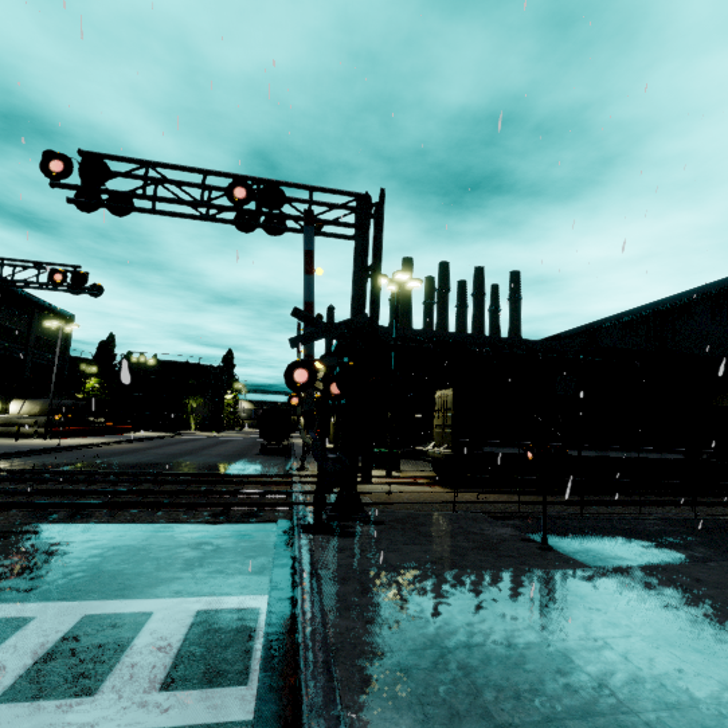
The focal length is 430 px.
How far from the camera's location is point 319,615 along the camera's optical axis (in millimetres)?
5323

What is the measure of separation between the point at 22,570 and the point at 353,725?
6908 millimetres

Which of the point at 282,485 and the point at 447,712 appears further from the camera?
the point at 282,485

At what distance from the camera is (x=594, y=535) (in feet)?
36.1

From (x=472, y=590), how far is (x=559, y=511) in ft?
27.0

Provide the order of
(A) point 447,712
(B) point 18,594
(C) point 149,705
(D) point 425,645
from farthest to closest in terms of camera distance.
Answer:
(B) point 18,594
(D) point 425,645
(C) point 149,705
(A) point 447,712

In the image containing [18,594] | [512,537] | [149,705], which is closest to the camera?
[149,705]

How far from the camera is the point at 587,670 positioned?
14.0 feet

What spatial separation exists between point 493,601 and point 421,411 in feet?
100

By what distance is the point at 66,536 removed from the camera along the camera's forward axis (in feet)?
31.1

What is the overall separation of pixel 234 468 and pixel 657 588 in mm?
21043

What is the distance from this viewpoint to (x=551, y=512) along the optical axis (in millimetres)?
12666

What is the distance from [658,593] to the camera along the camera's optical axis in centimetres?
645

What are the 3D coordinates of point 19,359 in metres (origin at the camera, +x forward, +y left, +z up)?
(47.63, 36.72, 0.46)

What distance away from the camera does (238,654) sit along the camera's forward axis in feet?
16.2

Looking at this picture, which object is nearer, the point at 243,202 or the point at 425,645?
the point at 425,645

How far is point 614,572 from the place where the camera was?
289 inches

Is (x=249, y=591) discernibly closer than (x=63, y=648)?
No

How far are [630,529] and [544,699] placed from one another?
986 centimetres

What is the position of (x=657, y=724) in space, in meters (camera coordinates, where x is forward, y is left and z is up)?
(3.49, -2.48, -3.04)

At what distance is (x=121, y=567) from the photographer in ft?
25.2

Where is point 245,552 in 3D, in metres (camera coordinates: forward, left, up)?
(8.75, 2.37, -3.81)

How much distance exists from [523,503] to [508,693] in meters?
10.6
